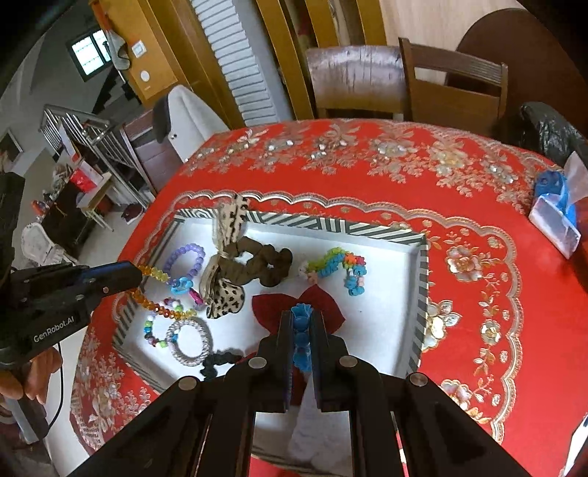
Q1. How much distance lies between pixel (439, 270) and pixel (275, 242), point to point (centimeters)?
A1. 19 centimeters.

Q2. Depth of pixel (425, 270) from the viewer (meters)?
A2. 0.17 meters.

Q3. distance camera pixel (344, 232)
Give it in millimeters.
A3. 229 millimeters.

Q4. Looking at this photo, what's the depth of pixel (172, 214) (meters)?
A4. 0.37 meters.

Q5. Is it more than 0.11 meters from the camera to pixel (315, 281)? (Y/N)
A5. Y.

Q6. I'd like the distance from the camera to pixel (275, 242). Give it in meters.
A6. 0.27 meters.

